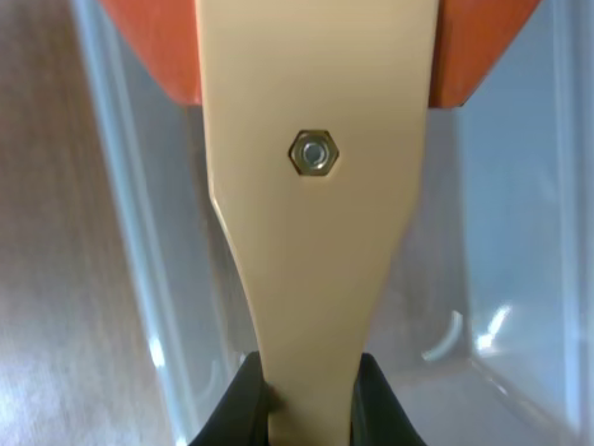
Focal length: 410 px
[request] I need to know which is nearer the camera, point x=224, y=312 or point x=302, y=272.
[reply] Point x=302, y=272
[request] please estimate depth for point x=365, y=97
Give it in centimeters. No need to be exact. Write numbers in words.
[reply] Six centimetres
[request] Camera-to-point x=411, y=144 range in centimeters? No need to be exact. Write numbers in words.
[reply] Six centimetres
